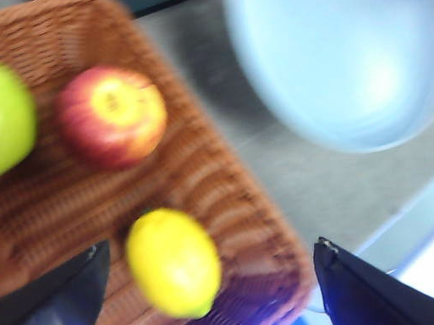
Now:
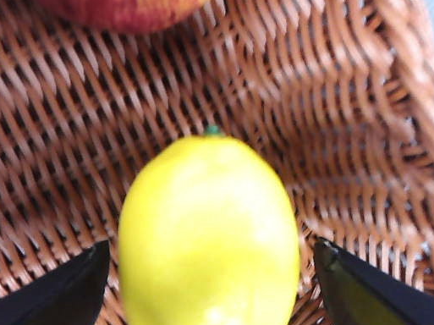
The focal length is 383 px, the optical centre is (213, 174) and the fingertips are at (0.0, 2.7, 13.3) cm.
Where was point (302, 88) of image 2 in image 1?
[196, 184]
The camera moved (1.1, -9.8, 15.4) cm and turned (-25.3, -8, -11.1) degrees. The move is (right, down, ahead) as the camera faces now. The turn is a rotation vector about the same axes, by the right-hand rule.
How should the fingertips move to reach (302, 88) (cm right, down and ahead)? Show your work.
In image 1: (196, 184)
Lens distortion: small
Corrected for the turn = (196, 184) rotated by (25.3, 8, 11.1) degrees = (267, 7)
Shift in y = 7 - 88 = -81 px
Pixels from centre = 7 - 174 = -167 px
Depth = (focal length * move down - pixels from centre * move ahead) / shift = (383 * (-9.8) - (-167) * 15.4) / (-81) = (-3753.4 - (-2571.8)) / (-81) = -1181.6 / (-81) = 14.6 cm
Right of the camera = (x - centre x) * depth / focal length = (302 - 213) * 14.6 / 383 = 3.4 cm
Down from the camera = (y - centre y) * depth / focal length = (88 - 174) * 14.6 / 383 = -3.3 cm
Offset = (right, down, depth) - fingertips = (3.4, -3.3, 14.6) - (0.0, 2.7, 13.3) = (3.4, -6.0, 1.3) cm
Would the fingertips close on that exact spot? no
